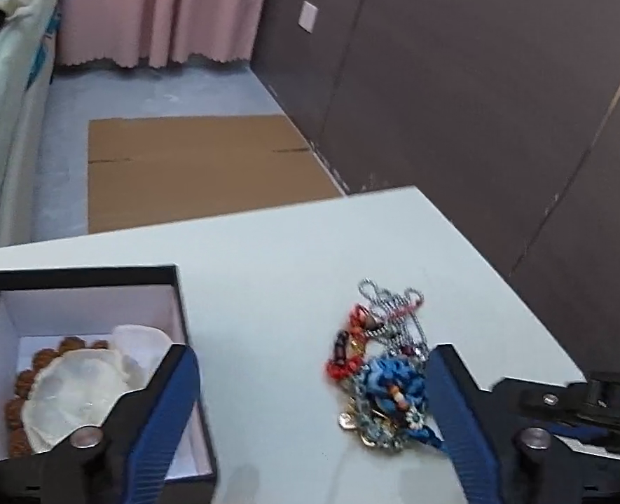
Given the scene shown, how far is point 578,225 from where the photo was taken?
0.60 meters

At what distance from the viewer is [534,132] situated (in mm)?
648

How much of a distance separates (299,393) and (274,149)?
1.11 meters

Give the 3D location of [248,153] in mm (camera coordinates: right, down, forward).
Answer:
(-180, -286, 1230)

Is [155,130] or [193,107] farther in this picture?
[193,107]

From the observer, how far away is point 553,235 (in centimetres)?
64.7

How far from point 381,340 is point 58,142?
116.1 cm

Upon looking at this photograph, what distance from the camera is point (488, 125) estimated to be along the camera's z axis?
2.415 feet

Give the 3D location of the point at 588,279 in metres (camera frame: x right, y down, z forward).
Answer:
(0.448, 0.047, 0.591)

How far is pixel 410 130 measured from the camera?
93.0 cm

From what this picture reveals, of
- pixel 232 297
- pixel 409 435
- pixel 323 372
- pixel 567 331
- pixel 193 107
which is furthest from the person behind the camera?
pixel 193 107

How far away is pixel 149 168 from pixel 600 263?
105.0cm

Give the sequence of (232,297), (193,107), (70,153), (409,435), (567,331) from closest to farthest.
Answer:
(409,435) < (232,297) < (567,331) < (70,153) < (193,107)

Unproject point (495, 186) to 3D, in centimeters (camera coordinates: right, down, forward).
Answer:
(34.5, -11.9, 74.4)

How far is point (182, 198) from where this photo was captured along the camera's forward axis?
1.02 m

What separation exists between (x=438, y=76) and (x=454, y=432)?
34.44 inches

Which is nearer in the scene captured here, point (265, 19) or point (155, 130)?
point (155, 130)

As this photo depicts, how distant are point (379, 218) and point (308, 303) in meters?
0.13

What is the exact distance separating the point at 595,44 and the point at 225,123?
1099 millimetres

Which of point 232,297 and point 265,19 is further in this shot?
point 265,19

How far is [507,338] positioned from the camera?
315 mm

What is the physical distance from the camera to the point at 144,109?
4.244 ft

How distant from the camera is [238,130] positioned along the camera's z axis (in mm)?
1318
